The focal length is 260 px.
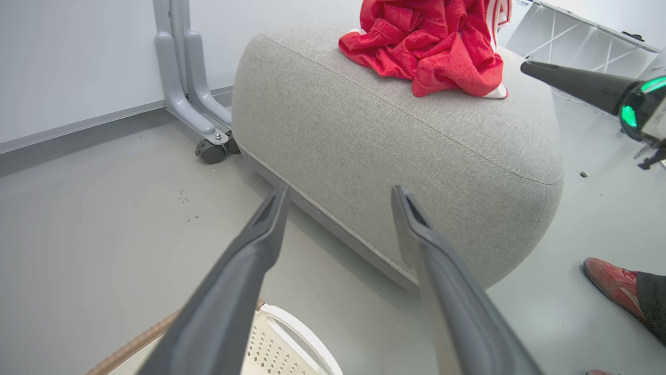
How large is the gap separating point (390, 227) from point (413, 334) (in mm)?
228

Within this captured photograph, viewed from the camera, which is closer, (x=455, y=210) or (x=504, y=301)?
(x=455, y=210)

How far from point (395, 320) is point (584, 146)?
5.367 feet

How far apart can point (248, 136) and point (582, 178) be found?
56.23 inches

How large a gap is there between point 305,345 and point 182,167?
0.48 meters

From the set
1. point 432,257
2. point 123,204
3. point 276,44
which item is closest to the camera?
point 432,257

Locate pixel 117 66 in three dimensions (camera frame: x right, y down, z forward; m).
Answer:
(-0.430, -0.228, 0.491)

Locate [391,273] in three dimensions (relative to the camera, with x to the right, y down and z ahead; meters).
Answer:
(0.100, 0.158, 0.430)

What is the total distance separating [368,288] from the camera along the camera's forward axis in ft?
1.59

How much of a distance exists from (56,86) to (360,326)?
0.68 metres

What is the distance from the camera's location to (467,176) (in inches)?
11.65

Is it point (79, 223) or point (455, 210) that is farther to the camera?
point (79, 223)

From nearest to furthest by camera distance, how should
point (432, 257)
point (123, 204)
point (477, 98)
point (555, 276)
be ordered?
point (432, 257), point (477, 98), point (123, 204), point (555, 276)

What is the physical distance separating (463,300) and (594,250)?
1.07 metres

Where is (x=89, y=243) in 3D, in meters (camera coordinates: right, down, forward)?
(-0.403, 0.104, 0.406)

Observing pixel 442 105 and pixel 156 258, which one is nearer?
pixel 442 105

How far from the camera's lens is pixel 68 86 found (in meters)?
0.44

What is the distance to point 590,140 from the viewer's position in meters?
1.44

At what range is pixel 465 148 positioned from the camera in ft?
0.98

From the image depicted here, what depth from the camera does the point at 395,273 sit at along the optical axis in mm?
419

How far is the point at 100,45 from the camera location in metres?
0.45

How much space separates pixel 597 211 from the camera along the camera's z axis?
942 millimetres

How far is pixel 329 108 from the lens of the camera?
355 mm
